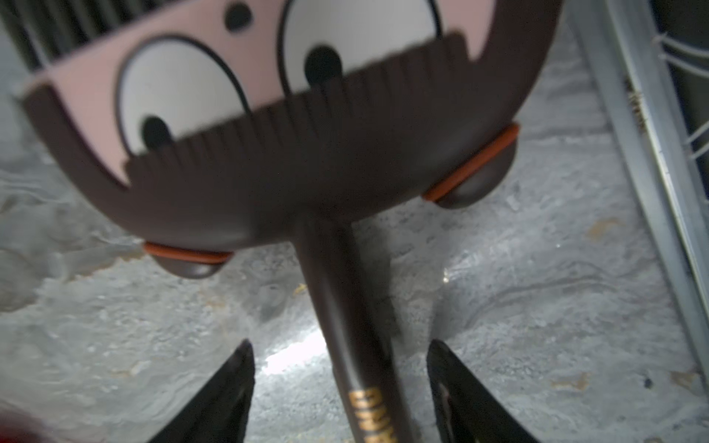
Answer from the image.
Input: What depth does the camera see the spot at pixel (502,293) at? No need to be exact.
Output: 92 mm
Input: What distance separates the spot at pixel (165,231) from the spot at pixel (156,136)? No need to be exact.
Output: 26 mm
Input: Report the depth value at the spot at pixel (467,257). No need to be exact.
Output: 89 mm
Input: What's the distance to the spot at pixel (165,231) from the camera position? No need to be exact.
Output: 74 mm
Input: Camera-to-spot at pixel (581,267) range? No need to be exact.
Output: 86 mm
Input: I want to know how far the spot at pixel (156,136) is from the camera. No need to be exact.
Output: 70 mm
